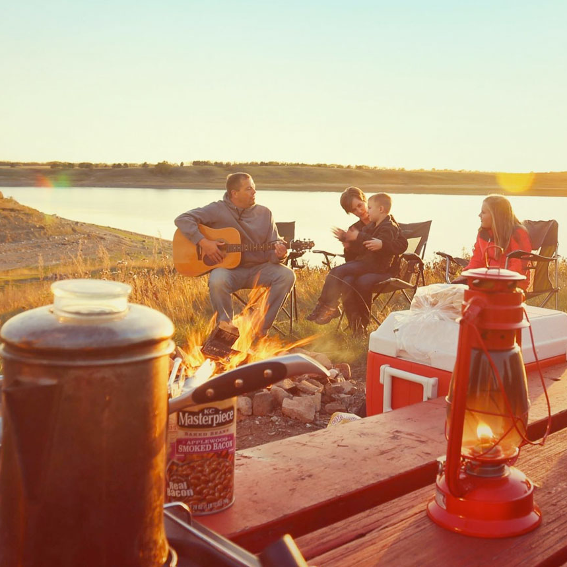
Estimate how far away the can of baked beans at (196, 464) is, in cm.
97.3
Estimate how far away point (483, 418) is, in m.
0.95
